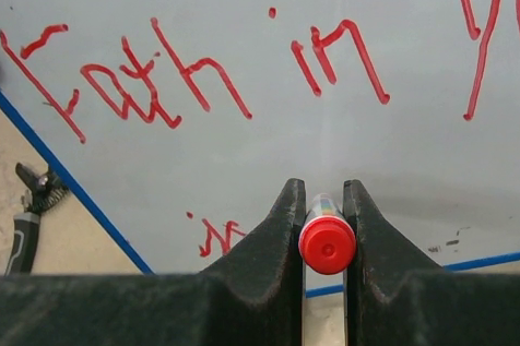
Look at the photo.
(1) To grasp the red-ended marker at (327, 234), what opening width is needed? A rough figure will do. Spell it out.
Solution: Eleven millimetres
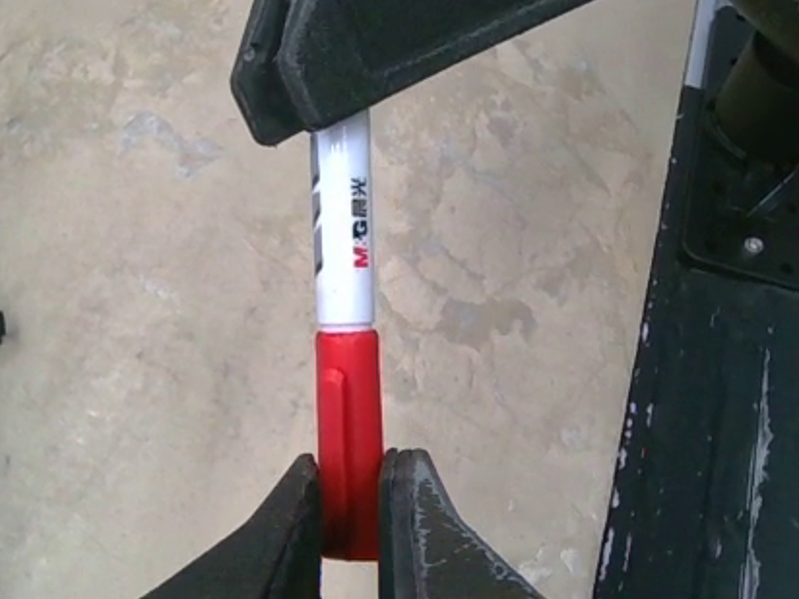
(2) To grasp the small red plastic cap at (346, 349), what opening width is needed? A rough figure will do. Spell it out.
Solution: Eleven millimetres
